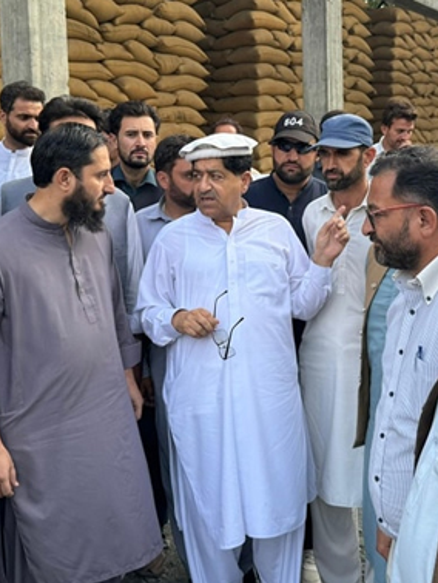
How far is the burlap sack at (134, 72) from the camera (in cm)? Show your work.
Edge pixels: (103, 64), (158, 76)
Physical span ≈ 38.8 cm
Span in pixels = sqrt((158 - 103)^2 + (76 - 64)^2) = 56 px
Focal length ≈ 800 px
Depth = focal length * physical span / span in pixels = 800 * 38.8 / 56 = 554.3 cm
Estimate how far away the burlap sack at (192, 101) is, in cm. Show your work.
Edge pixels: (175, 95), (206, 104)
Physical span ≈ 24.3 cm
Span in pixels = sqrt((206 - 175)^2 + (104 - 95)^2) = 32 px
Depth = focal length * physical span / span in pixels = 800 * 24.3 / 32 = 607.5 cm
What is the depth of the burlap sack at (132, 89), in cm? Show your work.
Edge pixels: (117, 86), (154, 90)
Physical span ≈ 25.8 cm
Span in pixels = sqrt((154 - 117)^2 + (90 - 86)^2) = 37 px
Depth = focal length * physical span / span in pixels = 800 * 25.8 / 37 = 557.8 cm
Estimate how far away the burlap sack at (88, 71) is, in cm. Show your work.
Edge pixels: (69, 74), (114, 76)
Physical span ≈ 28.7 cm
Span in pixels = sqrt((114 - 69)^2 + (76 - 74)^2) = 45 px
Depth = focal length * physical span / span in pixels = 800 * 28.7 / 45 = 510.2 cm
